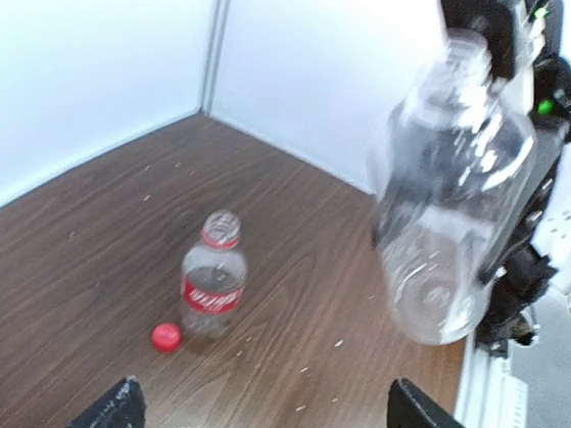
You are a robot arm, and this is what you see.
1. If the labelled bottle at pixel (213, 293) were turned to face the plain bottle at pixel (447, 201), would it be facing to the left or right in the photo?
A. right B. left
A
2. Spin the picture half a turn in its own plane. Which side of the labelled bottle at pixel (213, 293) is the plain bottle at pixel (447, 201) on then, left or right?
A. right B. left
B
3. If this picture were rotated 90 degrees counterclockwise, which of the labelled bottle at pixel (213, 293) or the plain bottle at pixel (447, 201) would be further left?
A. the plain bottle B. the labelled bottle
A
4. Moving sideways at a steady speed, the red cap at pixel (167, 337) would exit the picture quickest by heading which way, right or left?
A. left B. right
A
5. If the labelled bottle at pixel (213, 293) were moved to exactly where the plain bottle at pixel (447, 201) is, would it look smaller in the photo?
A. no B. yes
A
